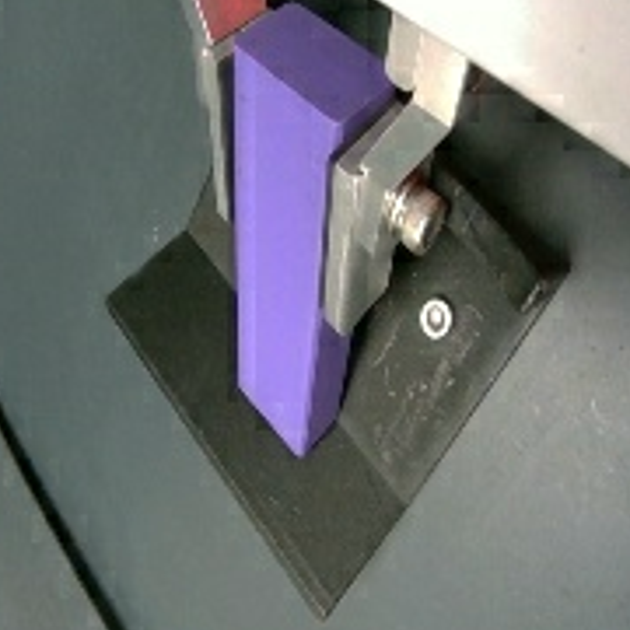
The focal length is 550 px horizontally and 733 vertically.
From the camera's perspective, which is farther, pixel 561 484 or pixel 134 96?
pixel 134 96

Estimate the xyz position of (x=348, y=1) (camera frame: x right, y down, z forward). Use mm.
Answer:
(11, -82, 194)

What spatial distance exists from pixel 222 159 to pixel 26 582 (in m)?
0.215

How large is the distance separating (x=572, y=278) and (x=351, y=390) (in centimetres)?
7.4

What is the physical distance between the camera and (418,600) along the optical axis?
19.4 centimetres

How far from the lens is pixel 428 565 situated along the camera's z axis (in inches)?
7.56

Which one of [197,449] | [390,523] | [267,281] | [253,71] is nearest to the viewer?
[253,71]

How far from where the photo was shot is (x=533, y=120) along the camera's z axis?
0.170 meters

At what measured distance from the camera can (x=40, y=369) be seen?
28.5 centimetres

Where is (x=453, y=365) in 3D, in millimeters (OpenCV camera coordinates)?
(44, 12, 178)

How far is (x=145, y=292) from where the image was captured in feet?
0.682

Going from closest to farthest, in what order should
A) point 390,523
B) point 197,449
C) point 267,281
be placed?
point 267,281 → point 390,523 → point 197,449

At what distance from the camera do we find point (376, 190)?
111 mm

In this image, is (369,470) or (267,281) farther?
(369,470)

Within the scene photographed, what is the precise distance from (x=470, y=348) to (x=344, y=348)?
0.039m

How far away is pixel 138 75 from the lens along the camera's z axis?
23.9 centimetres

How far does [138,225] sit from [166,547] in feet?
0.373

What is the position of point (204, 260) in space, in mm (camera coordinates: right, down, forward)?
(-45, -16, 218)

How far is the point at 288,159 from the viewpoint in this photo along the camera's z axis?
0.131 meters

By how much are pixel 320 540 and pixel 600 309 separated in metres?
0.100

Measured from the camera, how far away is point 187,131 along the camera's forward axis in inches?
9.02

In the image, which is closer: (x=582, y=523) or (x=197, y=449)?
(x=582, y=523)

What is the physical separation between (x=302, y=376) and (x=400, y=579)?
2.88 inches
